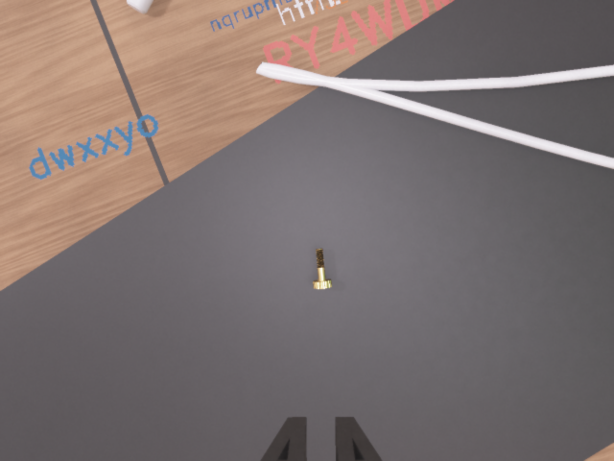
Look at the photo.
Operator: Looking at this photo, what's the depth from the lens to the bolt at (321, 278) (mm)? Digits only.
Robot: 297
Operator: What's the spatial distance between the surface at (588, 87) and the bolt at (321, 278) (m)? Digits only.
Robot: 0.165
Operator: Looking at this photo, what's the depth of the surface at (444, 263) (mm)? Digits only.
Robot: 303
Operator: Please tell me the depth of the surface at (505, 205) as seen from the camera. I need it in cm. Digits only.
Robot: 30.1
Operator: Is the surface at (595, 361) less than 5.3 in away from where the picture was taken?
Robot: no
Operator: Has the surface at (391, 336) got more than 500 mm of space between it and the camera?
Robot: no
